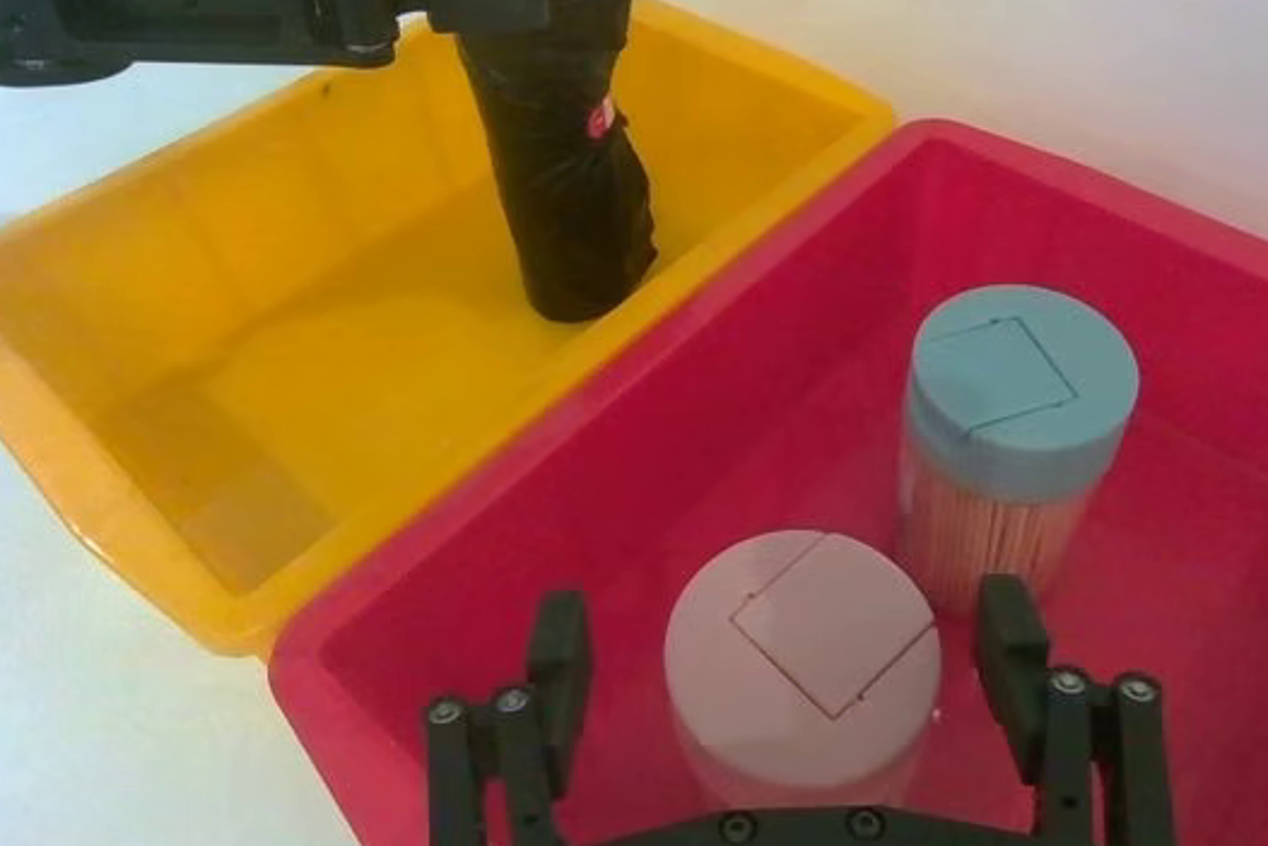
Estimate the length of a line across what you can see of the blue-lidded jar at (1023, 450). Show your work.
True size ≈ 4.7 cm
Endpoints: (907, 445), (1114, 455)
Size in pixels = √((1114 − 907)² + (455 − 445)²) = 207 px
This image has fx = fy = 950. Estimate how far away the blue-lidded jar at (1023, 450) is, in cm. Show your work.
Depth = focal length × true size ÷ size in pixels = 950 × 4.7 ÷ 207 = 21.6 cm
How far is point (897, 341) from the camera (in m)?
0.34
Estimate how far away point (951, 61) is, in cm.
35.6
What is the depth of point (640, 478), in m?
0.26
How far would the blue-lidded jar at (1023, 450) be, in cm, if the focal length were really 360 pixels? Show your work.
Depth = focal length × true size ÷ size in pixels = 360 × 4.7 ÷ 207 = 8.2 cm
